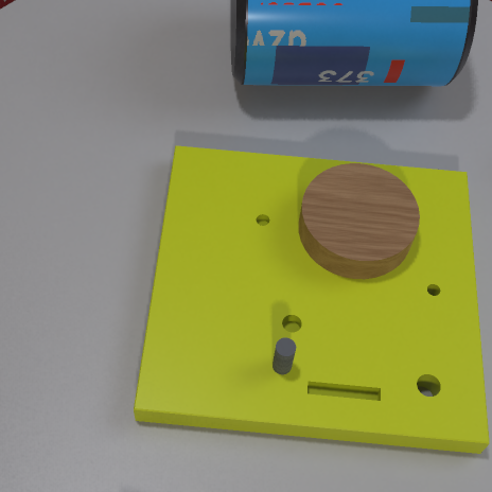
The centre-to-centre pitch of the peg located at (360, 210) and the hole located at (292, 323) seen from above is 0.06 metres.
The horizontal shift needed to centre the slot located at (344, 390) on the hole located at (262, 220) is 0.09 metres.
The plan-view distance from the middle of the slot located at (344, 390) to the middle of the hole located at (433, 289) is 0.06 metres.
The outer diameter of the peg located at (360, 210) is 0.05 metres.
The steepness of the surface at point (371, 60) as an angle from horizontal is 87°.
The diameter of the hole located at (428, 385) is 0.01 metres.
